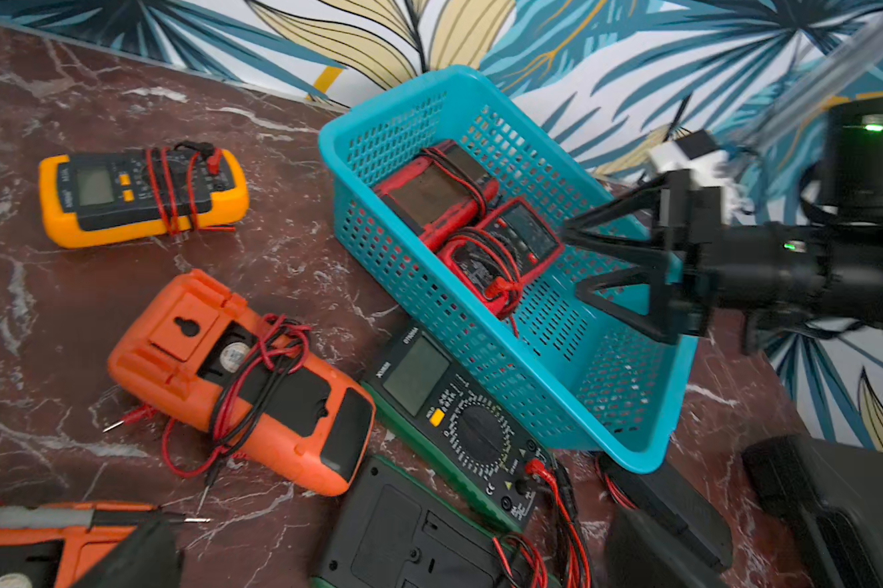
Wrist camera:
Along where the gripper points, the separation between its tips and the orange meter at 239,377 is 167 millimetres.
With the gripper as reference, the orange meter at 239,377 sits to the left.
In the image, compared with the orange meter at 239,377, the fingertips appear lower.
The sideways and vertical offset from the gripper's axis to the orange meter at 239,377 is 99 millimetres left and 96 millimetres down.
